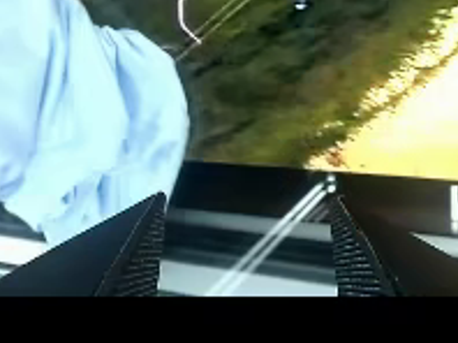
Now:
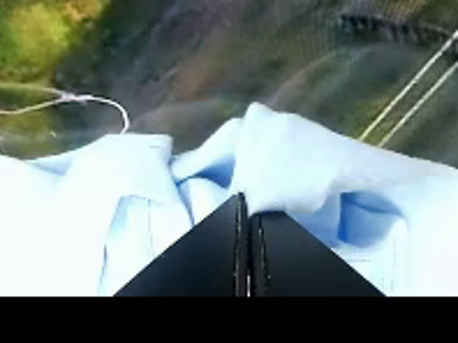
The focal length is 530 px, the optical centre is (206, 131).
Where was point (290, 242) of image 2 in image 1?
on the gripper
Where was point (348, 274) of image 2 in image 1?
on the gripper
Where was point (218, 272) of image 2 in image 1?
on the gripper
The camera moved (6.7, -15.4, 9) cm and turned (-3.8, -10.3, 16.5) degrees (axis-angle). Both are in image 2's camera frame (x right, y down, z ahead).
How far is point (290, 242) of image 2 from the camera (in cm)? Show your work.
Same point in image 1: it moves with the camera, so can't triangulate
Depth by eye ~ 12.4 cm
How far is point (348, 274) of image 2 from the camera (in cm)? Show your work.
Same point in image 1: it moves with the camera, so can't triangulate
Depth by eye ~ 10.9 cm
